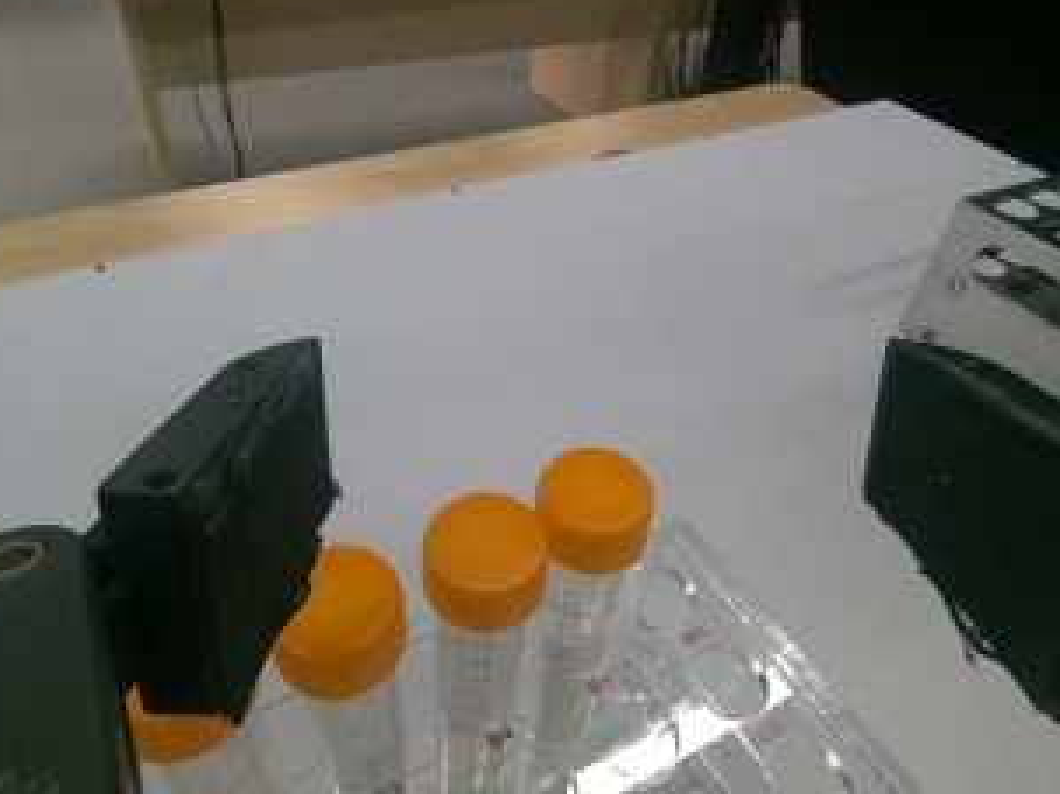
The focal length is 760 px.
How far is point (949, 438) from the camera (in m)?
0.085
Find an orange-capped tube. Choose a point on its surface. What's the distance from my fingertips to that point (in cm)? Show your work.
Where the fingertips would meet: at (588, 388), depth ~ 11.2 cm
Orange-capped tube: at (344, 641), depth ~ 11.0 cm
Forward = object depth - fingertip depth = 11.0 - 11.2 = -0.2 cm
Right of the fingertips ~ -3.5 cm
Down from the fingertips ~ 3.7 cm
Straight-line distance = sqrt(forward**2 + right**2 + down**2) = sqrt((-0.2)**2 + (-3.5)**2 + 3.7**2) = 5.1 cm
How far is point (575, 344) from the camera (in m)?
0.358
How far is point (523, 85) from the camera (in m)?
2.433
